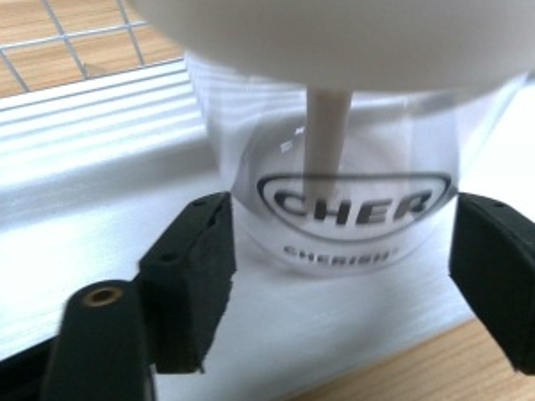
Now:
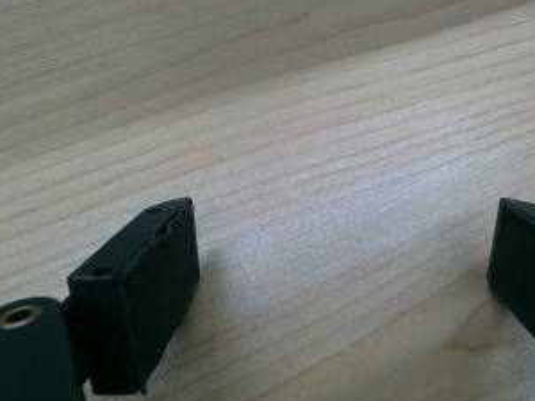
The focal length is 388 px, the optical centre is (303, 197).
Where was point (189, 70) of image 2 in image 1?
out of view
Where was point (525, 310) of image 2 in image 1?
on the gripper
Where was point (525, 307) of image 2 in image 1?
on the gripper
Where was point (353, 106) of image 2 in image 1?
out of view
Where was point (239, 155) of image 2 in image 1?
out of view
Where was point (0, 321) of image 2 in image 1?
on the gripper
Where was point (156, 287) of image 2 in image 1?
on the gripper
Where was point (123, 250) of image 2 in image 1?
on the gripper
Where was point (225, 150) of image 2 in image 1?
out of view
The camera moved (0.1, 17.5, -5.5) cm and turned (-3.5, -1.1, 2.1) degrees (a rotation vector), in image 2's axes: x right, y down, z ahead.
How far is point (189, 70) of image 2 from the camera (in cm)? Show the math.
In image 1: out of view, so can't triangulate
Depth by eye ≈ 13.9 cm
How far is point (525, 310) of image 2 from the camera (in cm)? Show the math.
In image 1: it moves with the camera, so can't triangulate
Depth by eye ≈ 7.8 cm
